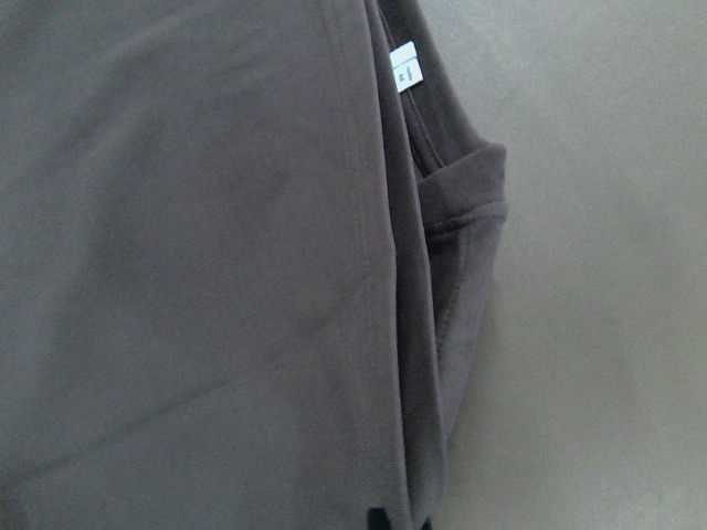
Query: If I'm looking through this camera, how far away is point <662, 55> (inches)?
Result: 7.6
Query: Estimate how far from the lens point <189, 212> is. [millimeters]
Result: 231
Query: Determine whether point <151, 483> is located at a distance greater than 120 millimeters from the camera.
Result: Yes
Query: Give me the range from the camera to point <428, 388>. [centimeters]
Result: 18.5
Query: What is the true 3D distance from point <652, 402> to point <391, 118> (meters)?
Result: 0.145
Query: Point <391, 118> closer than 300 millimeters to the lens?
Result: Yes
